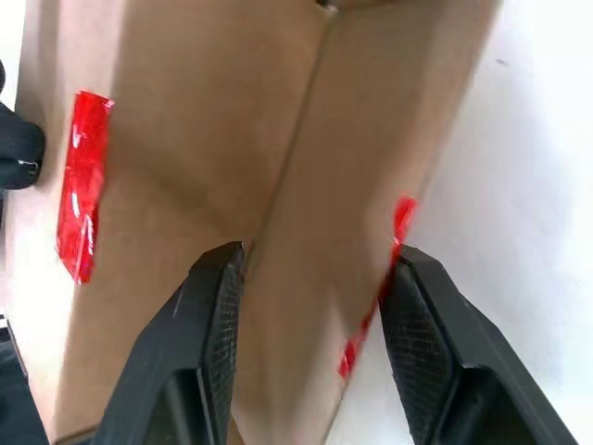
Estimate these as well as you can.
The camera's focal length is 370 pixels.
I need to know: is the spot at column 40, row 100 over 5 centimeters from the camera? Yes.
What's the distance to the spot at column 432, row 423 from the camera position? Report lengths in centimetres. 6.5
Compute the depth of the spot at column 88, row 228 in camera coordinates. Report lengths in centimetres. 8.3
